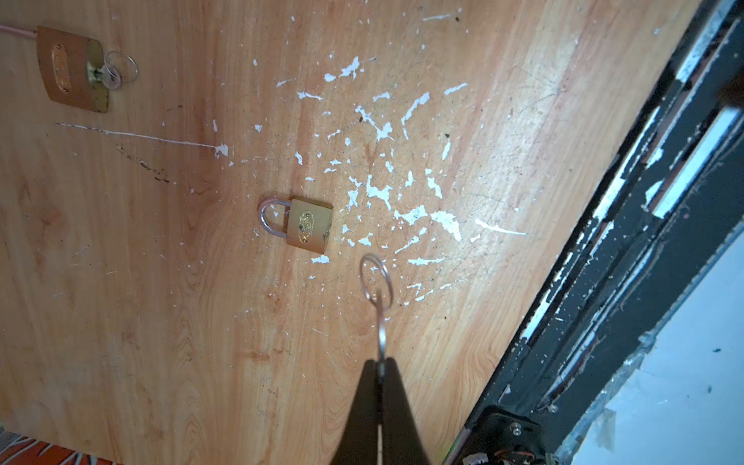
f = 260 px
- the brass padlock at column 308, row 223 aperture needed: 0.045 m.
